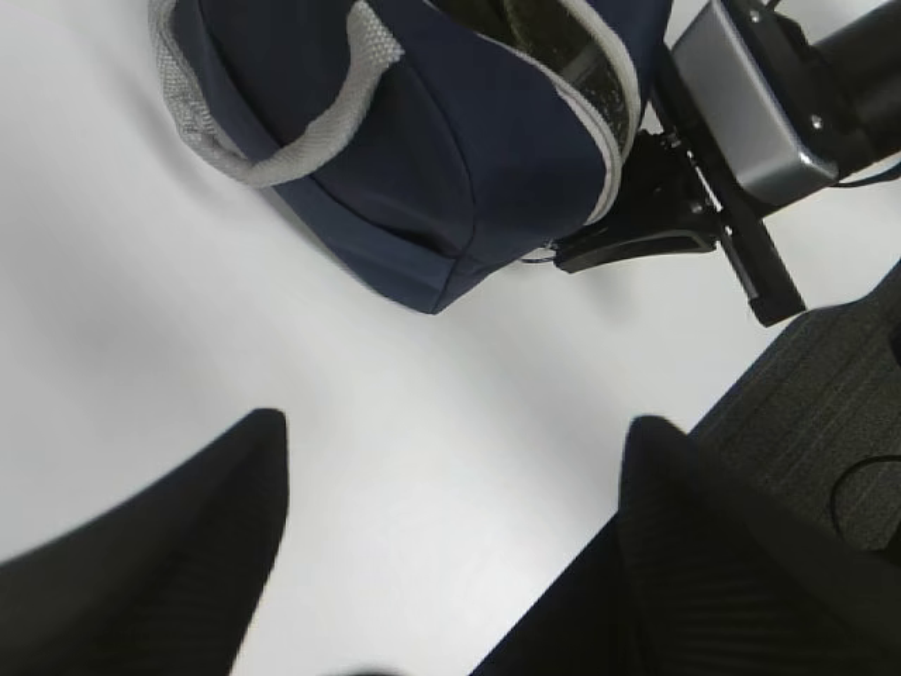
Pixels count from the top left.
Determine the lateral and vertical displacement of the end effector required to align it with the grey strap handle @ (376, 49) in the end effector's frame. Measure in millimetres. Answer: 24 mm left, 72 mm up
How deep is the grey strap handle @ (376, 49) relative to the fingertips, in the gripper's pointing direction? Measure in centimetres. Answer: about 10.9 cm
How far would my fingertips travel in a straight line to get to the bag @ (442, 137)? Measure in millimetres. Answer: about 123 mm
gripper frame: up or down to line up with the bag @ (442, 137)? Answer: up
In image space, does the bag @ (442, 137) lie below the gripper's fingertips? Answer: no
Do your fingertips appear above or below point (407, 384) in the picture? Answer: below
